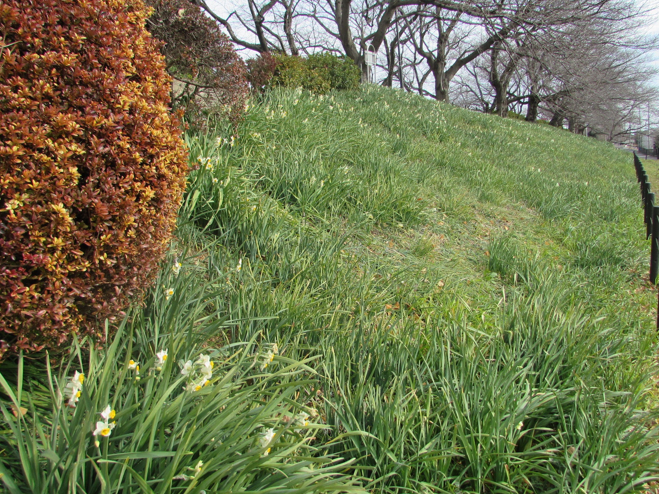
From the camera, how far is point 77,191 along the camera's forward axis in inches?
75.0

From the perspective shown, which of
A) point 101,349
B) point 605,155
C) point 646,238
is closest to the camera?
point 101,349

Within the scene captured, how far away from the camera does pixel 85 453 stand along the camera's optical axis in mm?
1477

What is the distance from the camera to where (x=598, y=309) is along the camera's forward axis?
4.11 meters

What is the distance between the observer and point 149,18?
489cm

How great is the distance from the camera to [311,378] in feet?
8.23

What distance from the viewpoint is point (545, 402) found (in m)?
2.33

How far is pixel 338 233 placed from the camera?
435cm

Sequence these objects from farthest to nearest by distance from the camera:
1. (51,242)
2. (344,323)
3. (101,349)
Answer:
(344,323)
(101,349)
(51,242)

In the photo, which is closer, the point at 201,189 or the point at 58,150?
the point at 58,150

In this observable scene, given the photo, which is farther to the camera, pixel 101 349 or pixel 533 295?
pixel 533 295

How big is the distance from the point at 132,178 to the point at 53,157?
1.11 ft

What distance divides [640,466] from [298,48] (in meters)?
34.7

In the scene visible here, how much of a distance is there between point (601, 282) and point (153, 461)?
15.6ft

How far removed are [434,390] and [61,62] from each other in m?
2.35

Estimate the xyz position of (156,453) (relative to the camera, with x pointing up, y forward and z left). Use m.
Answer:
(-0.64, 1.43, 0.54)

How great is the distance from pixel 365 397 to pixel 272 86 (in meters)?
7.33

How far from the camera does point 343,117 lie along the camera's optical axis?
7.87m

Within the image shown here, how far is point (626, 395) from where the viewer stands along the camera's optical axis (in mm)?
2595

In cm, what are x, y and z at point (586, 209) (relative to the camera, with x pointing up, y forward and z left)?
(65, 791, -444)

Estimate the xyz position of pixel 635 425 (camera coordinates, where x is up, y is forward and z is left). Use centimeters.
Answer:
(-92, 232, -157)

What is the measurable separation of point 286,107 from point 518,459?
18.4 feet

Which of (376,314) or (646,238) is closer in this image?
(376,314)
